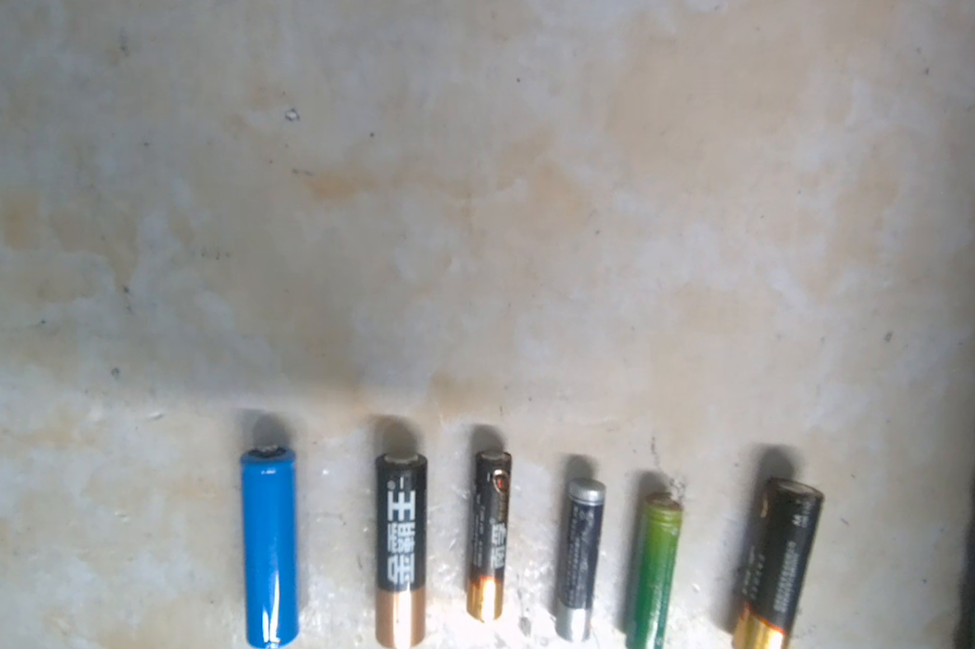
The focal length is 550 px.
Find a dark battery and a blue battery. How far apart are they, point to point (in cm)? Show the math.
Dark battery: at (494, 464), depth ≈ 14.5 cm
Blue battery: at (268, 464), depth ≈ 13.8 cm
Offset across the image ≈ 5.6 cm
Depth offset = 14.5 - 13.8 = 0.7 cm
Total distance = √(offset across the image² + depth offset²) = √(5.6² + 0.7²) = 5.6 cm
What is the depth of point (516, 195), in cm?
14.3
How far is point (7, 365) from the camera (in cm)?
14.3
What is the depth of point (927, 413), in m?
0.158
